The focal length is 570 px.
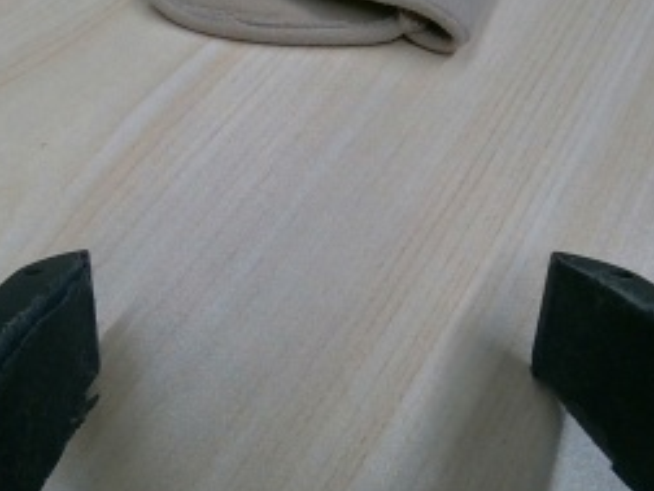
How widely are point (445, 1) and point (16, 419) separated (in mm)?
131

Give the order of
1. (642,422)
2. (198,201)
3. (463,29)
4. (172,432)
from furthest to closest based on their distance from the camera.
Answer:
(463,29) → (198,201) → (172,432) → (642,422)

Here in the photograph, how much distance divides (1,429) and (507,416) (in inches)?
3.24

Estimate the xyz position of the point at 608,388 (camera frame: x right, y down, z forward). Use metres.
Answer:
(0.038, 0.019, 0.080)

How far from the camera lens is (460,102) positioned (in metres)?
0.14

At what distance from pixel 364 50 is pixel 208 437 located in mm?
100

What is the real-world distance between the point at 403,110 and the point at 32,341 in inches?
3.87

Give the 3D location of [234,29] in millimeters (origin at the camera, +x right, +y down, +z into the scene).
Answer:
(-24, -55, 141)

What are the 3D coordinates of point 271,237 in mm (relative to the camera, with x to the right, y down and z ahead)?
(-12, -2, 116)

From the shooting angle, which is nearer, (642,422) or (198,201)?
(642,422)

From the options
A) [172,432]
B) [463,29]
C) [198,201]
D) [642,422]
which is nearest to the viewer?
[642,422]

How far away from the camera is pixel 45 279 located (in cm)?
7.6

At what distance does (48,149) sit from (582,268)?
0.357ft

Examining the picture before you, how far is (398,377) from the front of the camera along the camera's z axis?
10.5cm

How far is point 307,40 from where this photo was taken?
142 millimetres

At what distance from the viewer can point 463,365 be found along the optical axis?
10.8 cm

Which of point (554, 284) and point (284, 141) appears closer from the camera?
point (554, 284)

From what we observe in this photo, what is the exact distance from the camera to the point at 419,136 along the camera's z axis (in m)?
0.13

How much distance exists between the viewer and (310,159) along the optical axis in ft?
0.41

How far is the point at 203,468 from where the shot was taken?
94 millimetres

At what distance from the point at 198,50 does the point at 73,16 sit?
1.40 inches

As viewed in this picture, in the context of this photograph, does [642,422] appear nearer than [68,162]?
Yes

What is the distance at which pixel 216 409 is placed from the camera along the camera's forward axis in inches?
3.89
